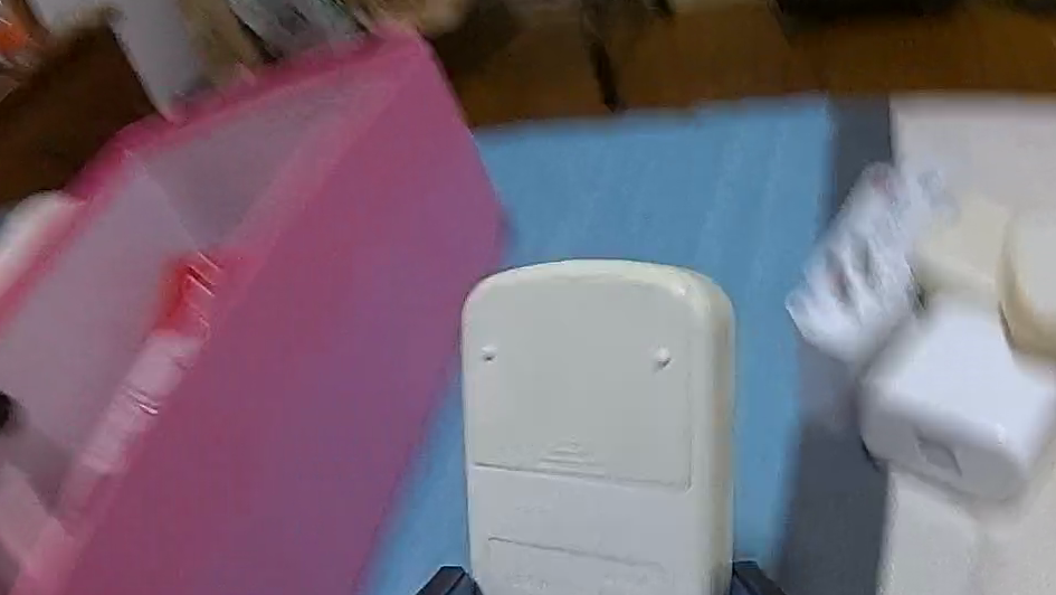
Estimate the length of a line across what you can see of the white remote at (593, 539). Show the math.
True size ≈ 4.2 cm
Edges: (469, 539), (730, 539)
Size in pixels = 730 − 469 = 261 px
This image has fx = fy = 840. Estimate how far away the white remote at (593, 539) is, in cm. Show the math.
Depth = focal length × true size / size in pixels = 840 × 4.2 / 261 = 13.5 cm
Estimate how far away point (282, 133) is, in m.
0.372
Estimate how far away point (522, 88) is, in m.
1.494
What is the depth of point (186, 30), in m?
1.569
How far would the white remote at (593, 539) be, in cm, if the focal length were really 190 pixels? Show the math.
Depth = focal length × true size / size in pixels = 190 × 4.2 / 261 = 3.1 cm
